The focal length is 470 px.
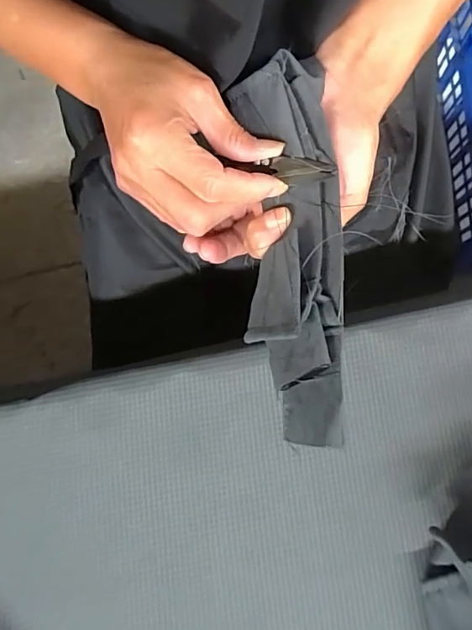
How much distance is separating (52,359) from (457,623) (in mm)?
1108

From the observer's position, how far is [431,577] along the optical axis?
0.29 metres

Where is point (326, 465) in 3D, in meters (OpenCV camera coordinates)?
(0.060, 0.092, 0.318)

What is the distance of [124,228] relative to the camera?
43.8 cm

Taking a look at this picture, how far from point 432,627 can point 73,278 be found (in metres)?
1.15

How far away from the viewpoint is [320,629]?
0.32m

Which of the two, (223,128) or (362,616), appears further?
(362,616)

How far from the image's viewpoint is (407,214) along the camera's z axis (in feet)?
1.31

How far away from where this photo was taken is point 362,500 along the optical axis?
0.32 metres

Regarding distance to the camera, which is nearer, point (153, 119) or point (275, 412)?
point (153, 119)

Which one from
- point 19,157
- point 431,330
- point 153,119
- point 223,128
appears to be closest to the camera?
point 153,119

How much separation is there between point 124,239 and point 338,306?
0.27m

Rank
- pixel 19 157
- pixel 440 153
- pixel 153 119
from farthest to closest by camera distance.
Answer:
1. pixel 19 157
2. pixel 440 153
3. pixel 153 119

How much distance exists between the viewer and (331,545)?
1.045 feet

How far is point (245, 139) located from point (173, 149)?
0.04 m

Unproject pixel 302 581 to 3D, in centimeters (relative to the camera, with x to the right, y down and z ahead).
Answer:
(4.4, 15.7, 32.1)

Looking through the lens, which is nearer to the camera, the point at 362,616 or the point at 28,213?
the point at 362,616

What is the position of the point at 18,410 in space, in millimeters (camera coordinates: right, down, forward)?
(-137, 55, 342)

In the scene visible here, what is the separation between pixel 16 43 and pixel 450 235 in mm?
366

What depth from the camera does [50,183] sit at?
124.5 centimetres

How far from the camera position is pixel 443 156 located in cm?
40.6

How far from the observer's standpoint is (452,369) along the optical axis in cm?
30.5

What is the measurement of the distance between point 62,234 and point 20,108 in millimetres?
335
